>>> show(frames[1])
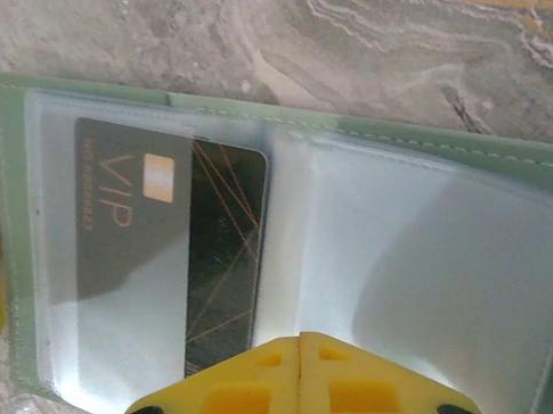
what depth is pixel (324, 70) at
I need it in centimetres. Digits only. 9.6
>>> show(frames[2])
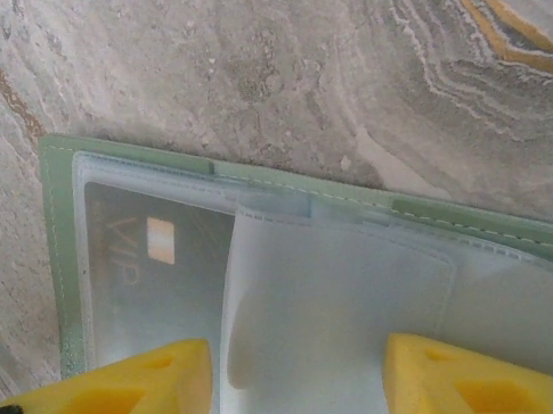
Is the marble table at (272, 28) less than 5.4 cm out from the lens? No.
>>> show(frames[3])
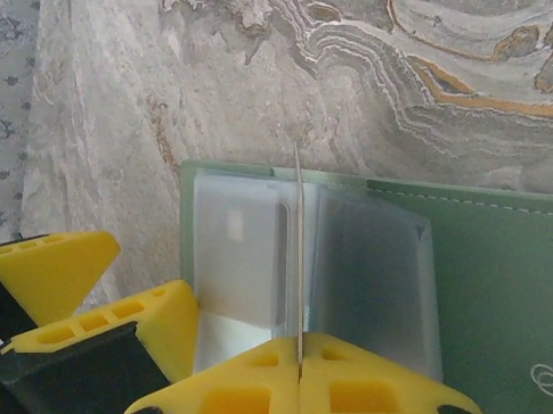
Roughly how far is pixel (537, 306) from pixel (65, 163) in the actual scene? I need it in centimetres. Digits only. 37.3
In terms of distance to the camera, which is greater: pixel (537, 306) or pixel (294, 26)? pixel (294, 26)
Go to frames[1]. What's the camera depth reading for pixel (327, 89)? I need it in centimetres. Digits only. 9.7
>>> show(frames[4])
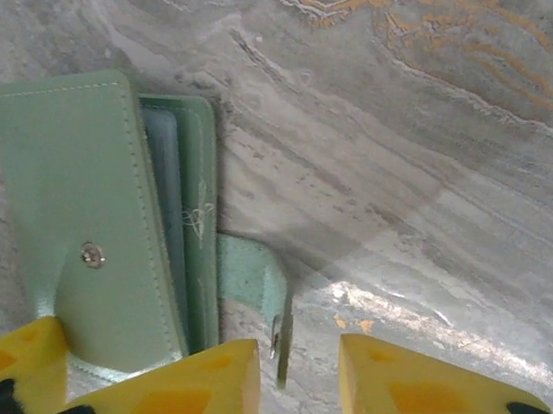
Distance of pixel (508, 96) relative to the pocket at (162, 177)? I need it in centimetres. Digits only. 9.6
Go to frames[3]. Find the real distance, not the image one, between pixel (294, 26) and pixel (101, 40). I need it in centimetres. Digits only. 20.9
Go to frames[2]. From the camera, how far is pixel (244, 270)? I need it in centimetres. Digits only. 10.5
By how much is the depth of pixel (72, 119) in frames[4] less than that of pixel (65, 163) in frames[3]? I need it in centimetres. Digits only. 25.1
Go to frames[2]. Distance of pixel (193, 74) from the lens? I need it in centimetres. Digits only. 10.9
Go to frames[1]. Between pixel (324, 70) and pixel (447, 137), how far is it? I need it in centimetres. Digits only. 3.0
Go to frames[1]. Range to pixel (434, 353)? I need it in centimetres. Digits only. 9.9
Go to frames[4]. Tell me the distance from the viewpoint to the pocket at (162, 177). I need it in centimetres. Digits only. 13.3
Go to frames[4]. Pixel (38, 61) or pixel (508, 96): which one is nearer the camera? pixel (508, 96)
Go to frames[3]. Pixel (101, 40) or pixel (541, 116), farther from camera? pixel (101, 40)
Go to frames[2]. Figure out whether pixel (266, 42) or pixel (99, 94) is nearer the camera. pixel (266, 42)
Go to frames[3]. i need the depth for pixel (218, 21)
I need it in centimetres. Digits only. 18.8
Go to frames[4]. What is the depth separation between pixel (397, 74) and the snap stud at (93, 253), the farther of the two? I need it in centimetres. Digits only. 2.9
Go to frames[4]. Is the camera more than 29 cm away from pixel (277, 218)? No.
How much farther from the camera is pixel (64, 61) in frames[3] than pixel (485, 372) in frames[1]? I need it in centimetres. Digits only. 28.5
